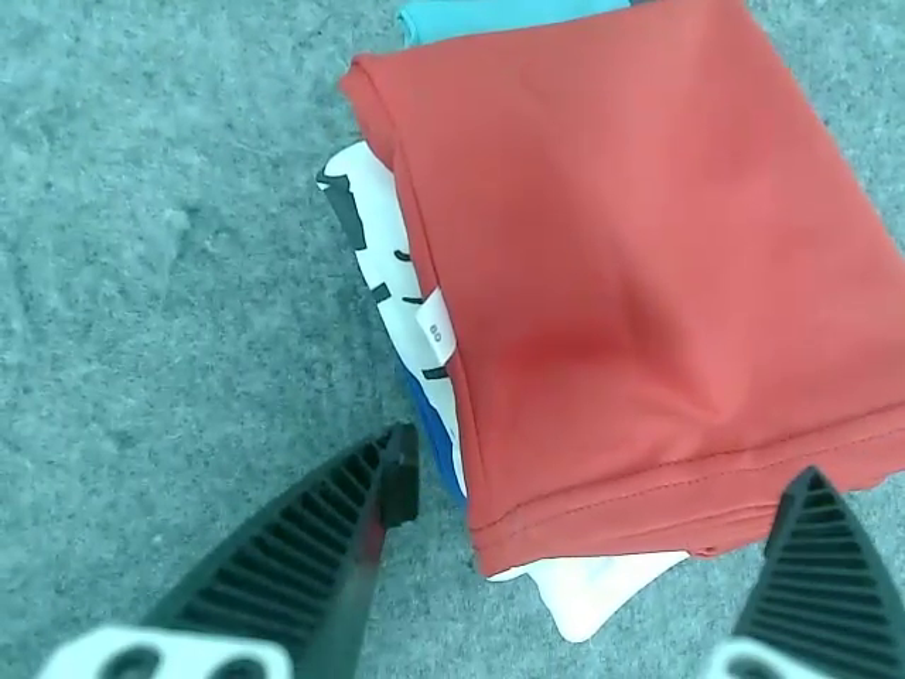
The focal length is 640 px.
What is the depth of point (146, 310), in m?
0.223
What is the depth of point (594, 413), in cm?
18.0
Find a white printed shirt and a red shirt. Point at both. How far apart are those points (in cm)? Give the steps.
White printed shirt: pixel (379, 234), depth ≈ 19.2 cm
Red shirt: pixel (637, 270), depth ≈ 18.5 cm
Difference in the image plane ≈ 7.6 cm
Depth difference = 19.2 - 18.5 = 0.7 cm
Total distance = √(difference in the image plane² + depth difference²) = √(7.6² + 0.7²) = 7.6 cm
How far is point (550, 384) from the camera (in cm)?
17.8
